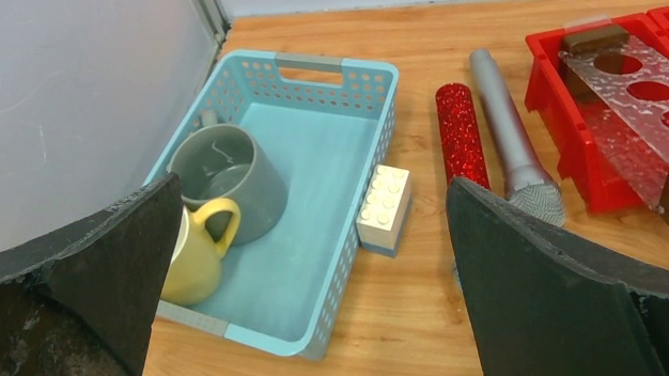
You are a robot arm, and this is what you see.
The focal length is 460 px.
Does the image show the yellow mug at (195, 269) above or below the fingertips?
Below
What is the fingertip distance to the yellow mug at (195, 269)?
~0.289 m
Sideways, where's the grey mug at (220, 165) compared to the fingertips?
Left: 0.102 m
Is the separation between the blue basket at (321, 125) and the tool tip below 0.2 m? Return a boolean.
False
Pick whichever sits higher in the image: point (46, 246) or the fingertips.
The fingertips
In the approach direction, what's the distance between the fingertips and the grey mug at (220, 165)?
~0.198 m
